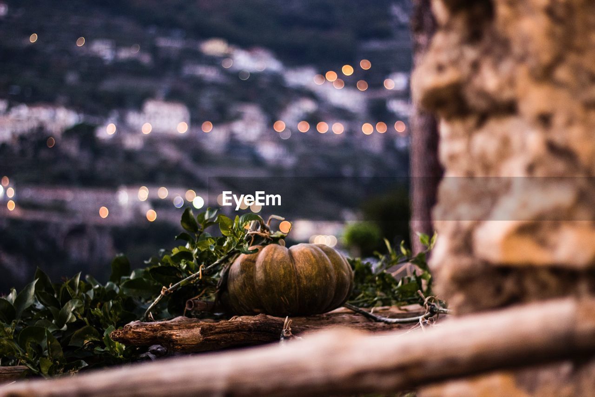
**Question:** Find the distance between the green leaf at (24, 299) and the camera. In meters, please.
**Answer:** about 1.58 meters

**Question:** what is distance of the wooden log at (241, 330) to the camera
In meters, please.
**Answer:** about 1.40 meters

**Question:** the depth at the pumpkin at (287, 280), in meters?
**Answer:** about 1.55 meters

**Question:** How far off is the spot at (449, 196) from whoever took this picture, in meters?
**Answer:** about 1.06 meters

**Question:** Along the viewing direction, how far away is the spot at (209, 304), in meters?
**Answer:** about 1.60 meters

